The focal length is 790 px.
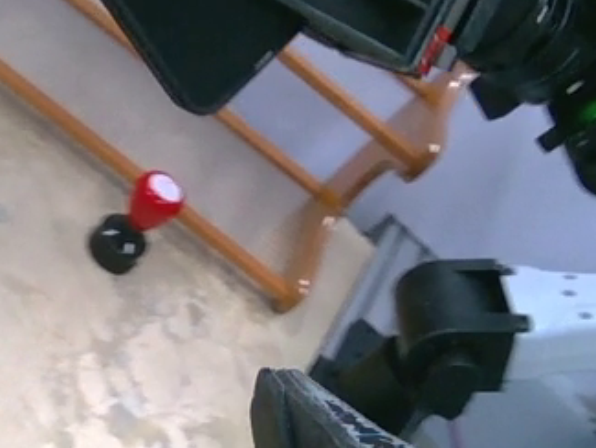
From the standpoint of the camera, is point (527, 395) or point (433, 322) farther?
point (527, 395)

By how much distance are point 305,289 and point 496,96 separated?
0.25 m

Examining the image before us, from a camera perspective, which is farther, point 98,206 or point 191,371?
point 98,206

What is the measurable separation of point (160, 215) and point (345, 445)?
426mm

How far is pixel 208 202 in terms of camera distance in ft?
2.22

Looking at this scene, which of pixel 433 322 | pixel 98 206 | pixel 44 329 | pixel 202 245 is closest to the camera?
pixel 44 329

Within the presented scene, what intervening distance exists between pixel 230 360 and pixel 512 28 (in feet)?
1.03

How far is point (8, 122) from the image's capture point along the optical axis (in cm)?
57.4

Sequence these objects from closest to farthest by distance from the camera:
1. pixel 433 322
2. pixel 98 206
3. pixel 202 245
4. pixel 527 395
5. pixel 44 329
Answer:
pixel 44 329 → pixel 433 322 → pixel 98 206 → pixel 202 245 → pixel 527 395

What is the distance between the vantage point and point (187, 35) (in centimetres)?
28.7

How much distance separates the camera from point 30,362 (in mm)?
452

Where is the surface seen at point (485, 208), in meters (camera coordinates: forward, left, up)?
(0.843, -0.180, 0.014)

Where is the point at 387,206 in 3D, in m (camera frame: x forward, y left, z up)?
(0.875, -0.090, 0.017)

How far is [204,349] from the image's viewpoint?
0.56m

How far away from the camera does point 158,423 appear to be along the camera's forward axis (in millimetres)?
492

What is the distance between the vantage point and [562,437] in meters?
0.81

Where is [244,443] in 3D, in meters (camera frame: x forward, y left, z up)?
(0.533, 0.037, -0.148)

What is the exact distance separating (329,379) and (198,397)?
0.13m

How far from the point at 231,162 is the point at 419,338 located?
0.935 feet

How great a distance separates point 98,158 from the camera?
2.028ft

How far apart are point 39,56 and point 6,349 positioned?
12.00 inches

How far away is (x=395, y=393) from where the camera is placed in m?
0.57

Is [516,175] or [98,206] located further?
[516,175]
